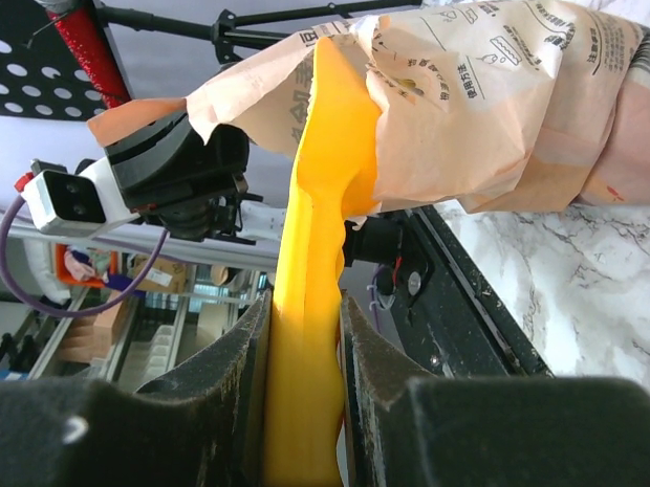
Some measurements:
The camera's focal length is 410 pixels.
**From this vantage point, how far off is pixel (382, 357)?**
Somewhere near 0.086 meters.

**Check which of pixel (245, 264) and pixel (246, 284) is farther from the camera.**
I'd go with pixel (246, 284).

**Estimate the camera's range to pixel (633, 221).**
Close to 0.251 meters.

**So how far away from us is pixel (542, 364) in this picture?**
Estimated at 0.306 meters.

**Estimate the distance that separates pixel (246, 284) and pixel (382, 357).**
They're about 2.707 meters apart.

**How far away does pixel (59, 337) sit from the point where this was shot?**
Roughly 2.317 meters from the viewpoint.

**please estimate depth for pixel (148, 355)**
Approximately 2.499 meters.

